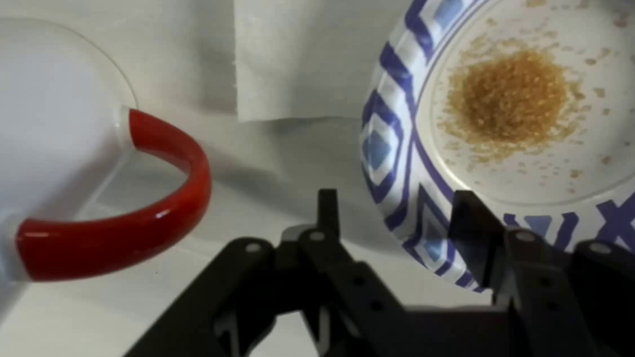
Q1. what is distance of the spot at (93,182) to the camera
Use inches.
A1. 5.8 in or so.

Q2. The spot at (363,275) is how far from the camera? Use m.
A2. That's 0.099 m.

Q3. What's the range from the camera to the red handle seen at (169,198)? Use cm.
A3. Looks like 12.2 cm.

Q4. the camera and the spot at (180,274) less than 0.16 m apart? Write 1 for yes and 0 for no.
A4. 0

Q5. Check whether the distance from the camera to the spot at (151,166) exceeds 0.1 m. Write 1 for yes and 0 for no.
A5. 1

